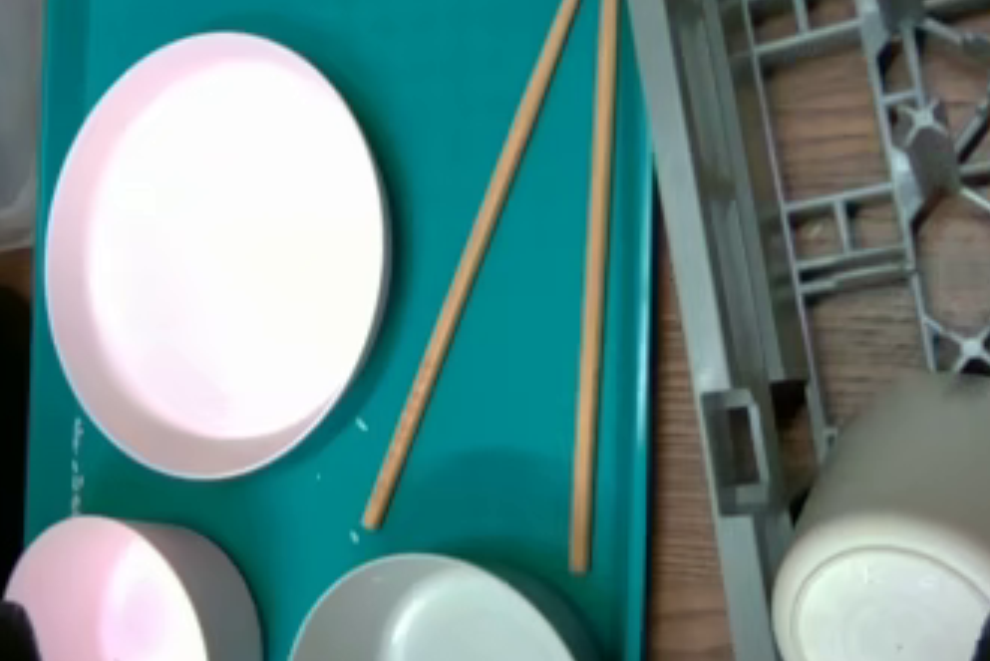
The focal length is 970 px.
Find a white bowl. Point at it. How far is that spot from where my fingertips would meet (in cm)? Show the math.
Where the fingertips would meet: pixel (497, 660), depth: about 9.5 cm
White bowl: pixel (219, 222), depth: about 42.1 cm
Forward = object depth - fingertip depth = 42.1 - 9.5 = 32.6 cm
Right of the fingertips: about -12.1 cm
Down from the fingertips: about -7.0 cm
Straight-line distance = sqrt(forward^2 + right^2 + down^2) = sqrt(32.6^2 + (-12.1)^2 + (-7.0)^2) = 35.5 cm
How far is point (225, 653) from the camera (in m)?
0.372
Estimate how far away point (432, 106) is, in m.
0.381
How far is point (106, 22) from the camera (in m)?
0.464
